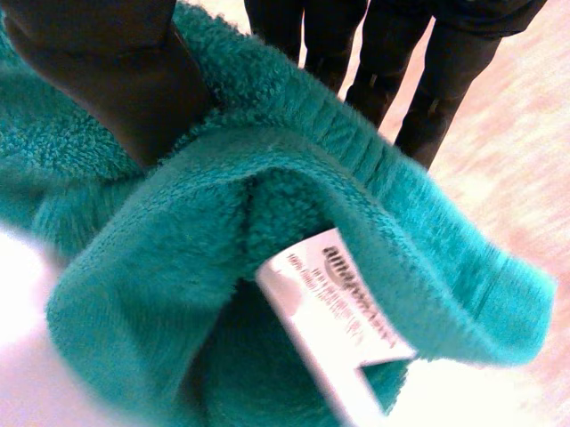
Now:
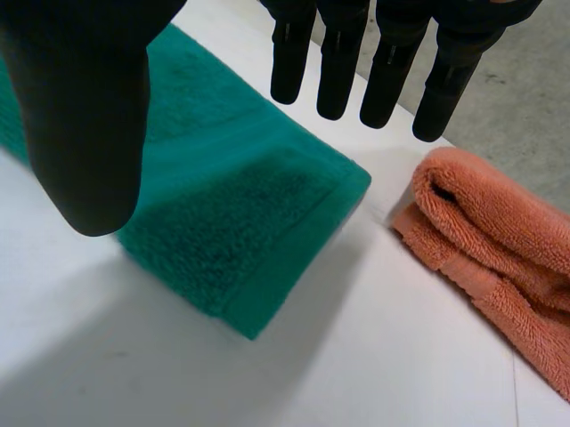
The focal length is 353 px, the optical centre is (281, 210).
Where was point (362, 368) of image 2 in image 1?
out of view
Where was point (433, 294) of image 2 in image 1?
out of view
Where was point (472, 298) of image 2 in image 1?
out of view
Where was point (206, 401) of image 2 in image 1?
out of view
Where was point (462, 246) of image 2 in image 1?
out of view
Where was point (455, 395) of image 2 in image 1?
out of view
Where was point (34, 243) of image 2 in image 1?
out of view
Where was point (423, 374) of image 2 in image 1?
out of view
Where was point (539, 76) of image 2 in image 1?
out of view
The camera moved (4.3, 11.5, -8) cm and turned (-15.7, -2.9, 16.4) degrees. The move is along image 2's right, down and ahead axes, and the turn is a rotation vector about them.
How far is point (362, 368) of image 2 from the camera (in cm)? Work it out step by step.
Match in image 1: out of view, so can't triangulate
Depth by eye: about 15.5 cm
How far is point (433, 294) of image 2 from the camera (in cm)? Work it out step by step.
Match in image 1: out of view, so can't triangulate
Depth by eye: about 21.8 cm
